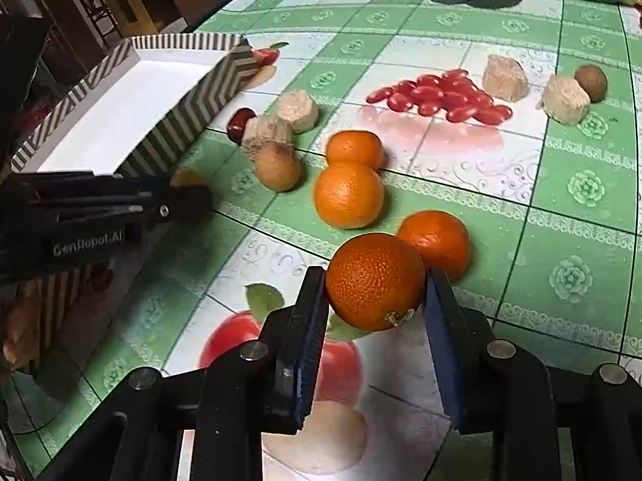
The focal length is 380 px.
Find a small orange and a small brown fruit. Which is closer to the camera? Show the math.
Small orange: pixel (373, 277), depth ≈ 10.6 cm
Small brown fruit: pixel (590, 77), depth ≈ 19.6 cm
Comparison: 10.6 < 19.6
Closer to the camera: small orange
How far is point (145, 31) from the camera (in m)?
1.848
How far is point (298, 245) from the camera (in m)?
0.191
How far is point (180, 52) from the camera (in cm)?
34.9
